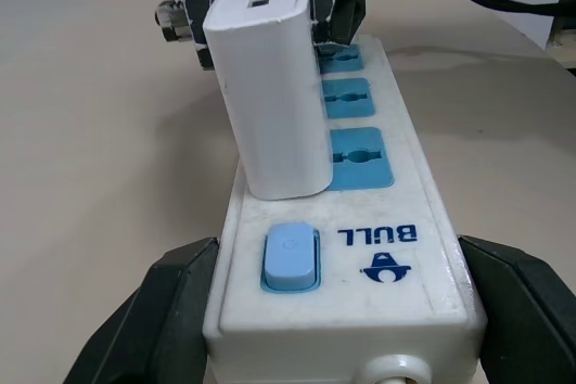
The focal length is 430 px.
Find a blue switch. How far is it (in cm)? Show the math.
Pixel: (291, 259)
Opposite edges: (264, 257), (317, 257)
Span in pixels = 317 - 264 = 53 px
Actual span: about 1.1 cm
Distance from the camera = focal length * actual span / span in pixels = 430 * 1.1 / 53 = 8.9 cm
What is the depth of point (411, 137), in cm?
13.0
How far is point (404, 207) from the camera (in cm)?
10.5
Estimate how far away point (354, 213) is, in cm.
10.5
